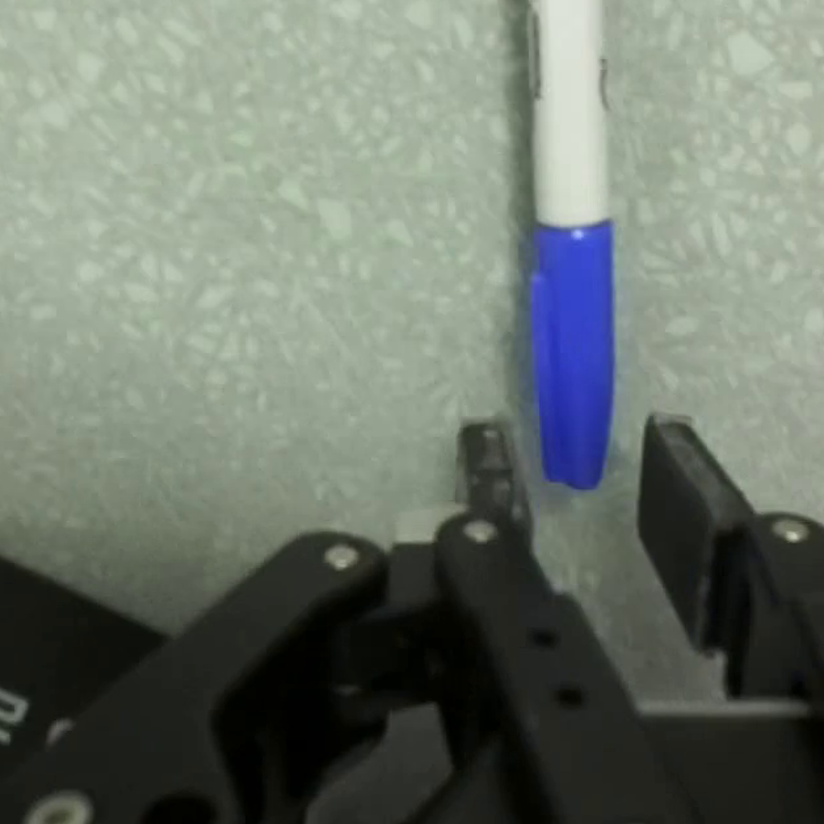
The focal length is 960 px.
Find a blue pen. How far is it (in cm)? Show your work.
Location: (581, 286)
Endpoints: (536, 190), (607, 189)
Apparent span = √((607 - 536)² + (190 - 189)²) = 71 px
Physical span ≈ 1.2 cm
Depth = focal length · physical span / apparent span = 960 · 1.2 / 71 = 16.2 cm
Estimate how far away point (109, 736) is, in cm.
9.0
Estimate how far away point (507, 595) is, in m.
0.11
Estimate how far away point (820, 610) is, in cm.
10.1
